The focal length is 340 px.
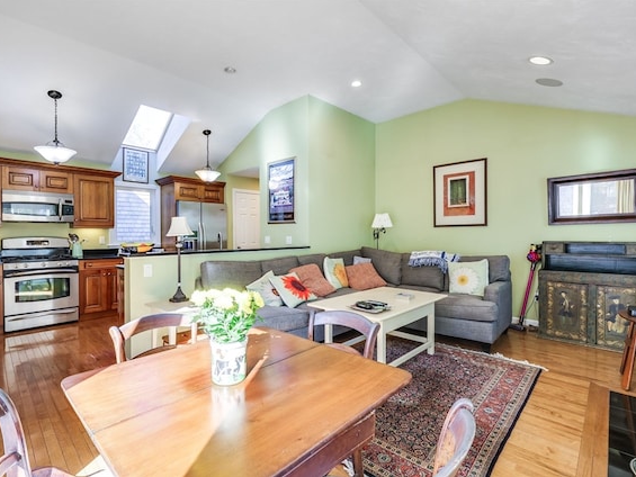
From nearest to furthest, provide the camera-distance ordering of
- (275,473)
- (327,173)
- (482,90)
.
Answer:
(275,473) → (482,90) → (327,173)

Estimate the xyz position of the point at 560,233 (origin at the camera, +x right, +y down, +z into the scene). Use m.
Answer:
(2.84, -0.06, 4.04)

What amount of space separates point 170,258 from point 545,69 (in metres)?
3.80

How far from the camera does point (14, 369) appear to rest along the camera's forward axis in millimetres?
3078

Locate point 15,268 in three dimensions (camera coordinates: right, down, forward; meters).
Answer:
(-3.92, 0.39, 4.28)

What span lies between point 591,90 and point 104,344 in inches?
218

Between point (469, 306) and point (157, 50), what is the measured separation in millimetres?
4224

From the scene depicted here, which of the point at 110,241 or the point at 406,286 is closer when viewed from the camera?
the point at 406,286

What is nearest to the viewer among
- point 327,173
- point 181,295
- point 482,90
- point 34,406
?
point 34,406

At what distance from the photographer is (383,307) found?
2.85m

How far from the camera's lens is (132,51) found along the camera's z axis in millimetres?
3539

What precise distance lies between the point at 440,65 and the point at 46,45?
4.00 m

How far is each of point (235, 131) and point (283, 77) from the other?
175 centimetres

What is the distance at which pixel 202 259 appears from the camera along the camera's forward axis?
362cm

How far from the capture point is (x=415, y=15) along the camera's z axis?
2640 millimetres

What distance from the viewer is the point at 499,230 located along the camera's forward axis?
4.48 metres

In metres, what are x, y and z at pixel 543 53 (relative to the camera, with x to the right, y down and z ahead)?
(1.69, -1.39, 2.58)

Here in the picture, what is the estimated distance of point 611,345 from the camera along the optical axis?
11.4ft

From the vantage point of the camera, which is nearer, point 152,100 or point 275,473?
point 275,473

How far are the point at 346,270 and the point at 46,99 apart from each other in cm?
425

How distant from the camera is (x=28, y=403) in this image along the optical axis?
8.04 feet

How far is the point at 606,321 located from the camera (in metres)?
3.50

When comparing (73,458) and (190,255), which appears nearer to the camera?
(73,458)
